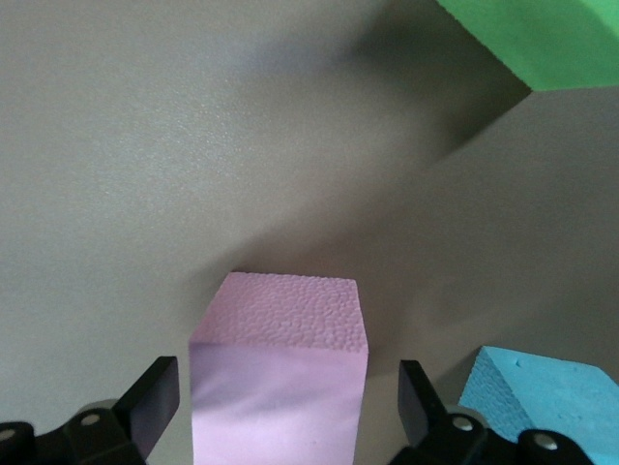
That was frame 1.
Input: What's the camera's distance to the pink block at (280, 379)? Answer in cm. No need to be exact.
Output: 13
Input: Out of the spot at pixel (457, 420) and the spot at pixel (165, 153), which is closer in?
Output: spot at pixel (457, 420)
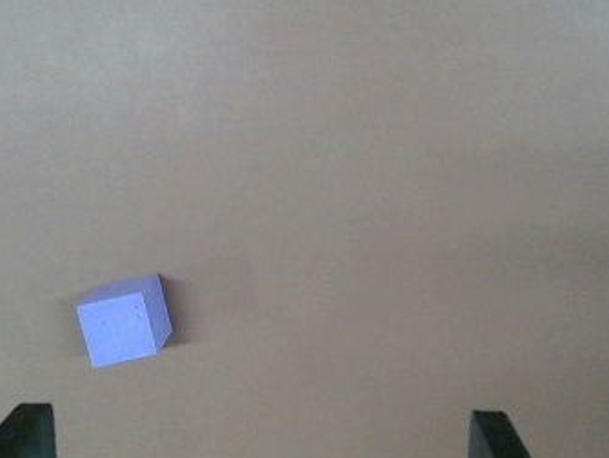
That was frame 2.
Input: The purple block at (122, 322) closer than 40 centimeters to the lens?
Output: No
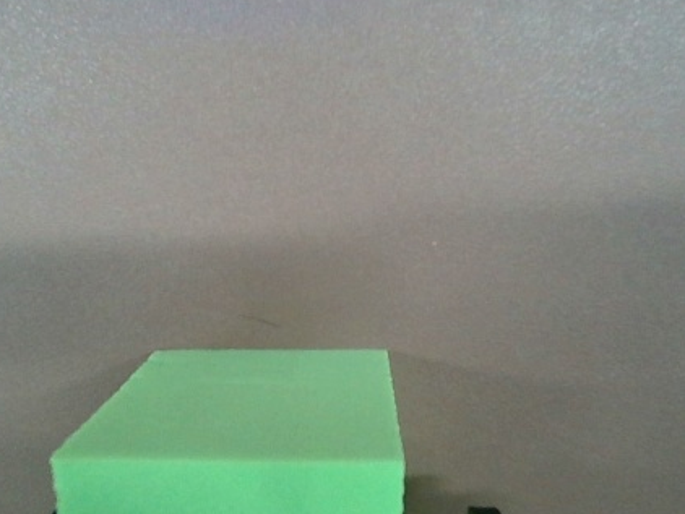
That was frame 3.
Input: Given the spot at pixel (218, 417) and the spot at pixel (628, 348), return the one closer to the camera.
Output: spot at pixel (218, 417)
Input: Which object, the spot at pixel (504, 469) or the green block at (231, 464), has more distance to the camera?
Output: spot at pixel (504, 469)
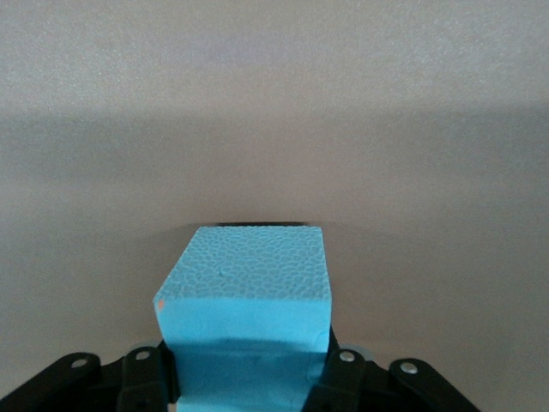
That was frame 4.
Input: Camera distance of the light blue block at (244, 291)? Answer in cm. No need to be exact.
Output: 11
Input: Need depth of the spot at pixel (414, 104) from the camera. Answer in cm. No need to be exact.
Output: 15
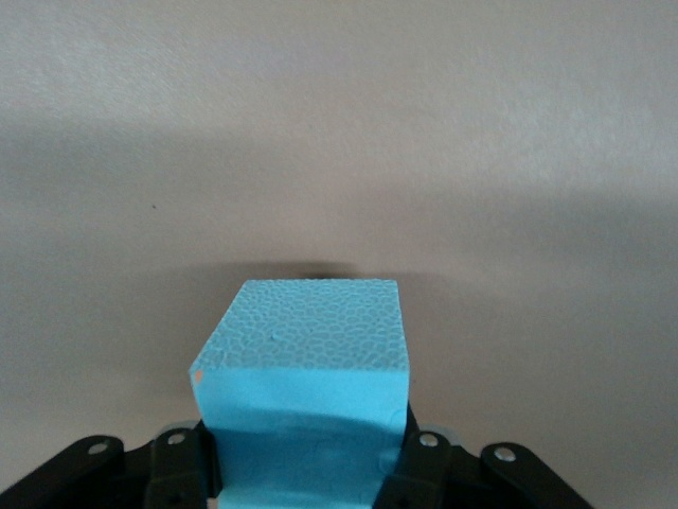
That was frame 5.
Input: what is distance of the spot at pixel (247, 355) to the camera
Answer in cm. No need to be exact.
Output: 12
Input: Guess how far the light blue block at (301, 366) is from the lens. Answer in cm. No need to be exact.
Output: 11
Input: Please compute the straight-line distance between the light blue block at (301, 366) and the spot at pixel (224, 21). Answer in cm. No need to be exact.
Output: 14
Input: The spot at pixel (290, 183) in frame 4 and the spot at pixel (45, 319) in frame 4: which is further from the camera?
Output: spot at pixel (45, 319) in frame 4
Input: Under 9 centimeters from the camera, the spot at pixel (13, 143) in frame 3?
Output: No
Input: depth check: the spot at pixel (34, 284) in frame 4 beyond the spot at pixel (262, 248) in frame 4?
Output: Yes
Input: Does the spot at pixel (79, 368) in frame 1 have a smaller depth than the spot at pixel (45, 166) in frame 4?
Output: No
